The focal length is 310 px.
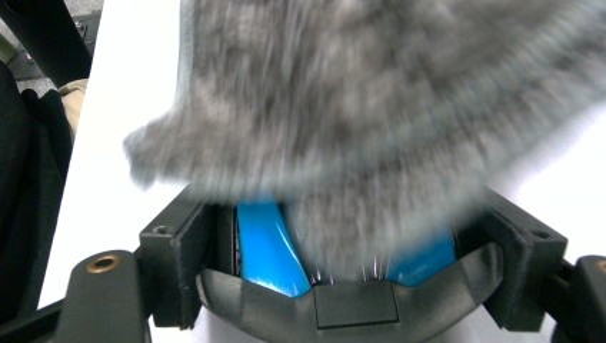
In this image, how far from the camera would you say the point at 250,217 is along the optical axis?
67mm

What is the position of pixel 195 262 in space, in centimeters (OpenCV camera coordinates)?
(-2.2, 1.9, 6.3)

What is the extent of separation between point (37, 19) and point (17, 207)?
0.288 meters

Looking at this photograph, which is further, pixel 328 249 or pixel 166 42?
pixel 166 42

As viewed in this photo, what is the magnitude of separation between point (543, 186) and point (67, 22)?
0.489 meters

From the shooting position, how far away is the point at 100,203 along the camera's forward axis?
112mm

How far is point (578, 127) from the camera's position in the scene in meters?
0.120

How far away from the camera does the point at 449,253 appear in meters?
0.064

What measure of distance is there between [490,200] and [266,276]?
0.054m

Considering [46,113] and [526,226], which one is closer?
[526,226]

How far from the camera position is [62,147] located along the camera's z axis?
0.229 metres

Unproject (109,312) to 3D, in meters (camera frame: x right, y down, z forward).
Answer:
(-0.025, 0.018, 0.040)

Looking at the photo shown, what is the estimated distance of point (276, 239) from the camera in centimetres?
6.5

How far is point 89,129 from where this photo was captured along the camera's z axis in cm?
12.8

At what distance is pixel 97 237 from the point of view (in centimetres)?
10.7

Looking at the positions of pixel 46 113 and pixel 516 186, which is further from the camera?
pixel 46 113

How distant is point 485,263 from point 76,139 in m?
0.148

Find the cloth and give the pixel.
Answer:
(372,107)
